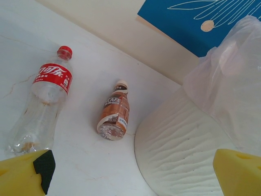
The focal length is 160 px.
<question>Does the coffee bottle at pixel x=115, y=112 lie left or right of the jaws?</question>
<answer>left</answer>
<question>How should I move, left or right, to get my gripper in line with the cola bottle at pixel x=46, y=98?</question>
<answer>left</answer>
